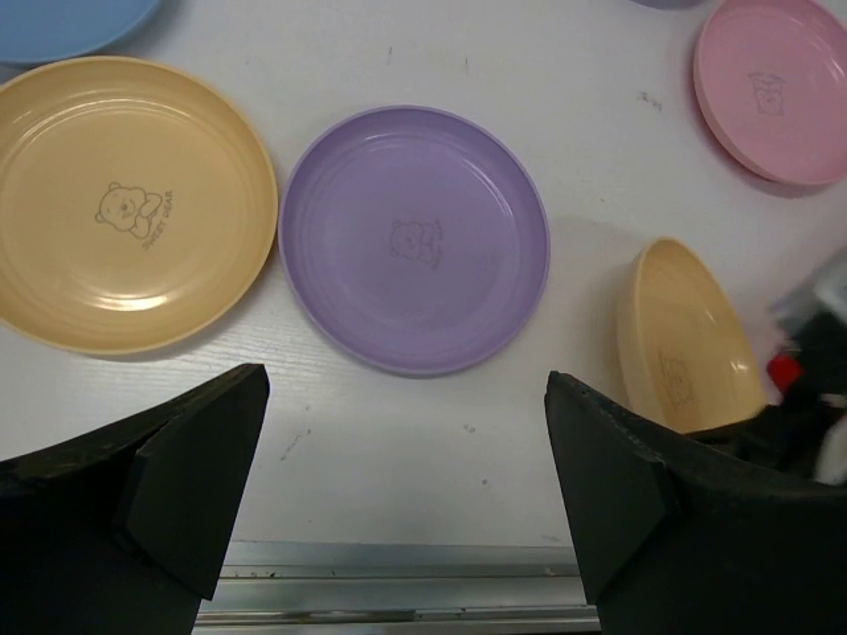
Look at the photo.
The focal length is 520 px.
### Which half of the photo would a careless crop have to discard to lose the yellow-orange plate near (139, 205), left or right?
left

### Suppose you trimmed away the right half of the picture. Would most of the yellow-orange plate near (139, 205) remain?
yes

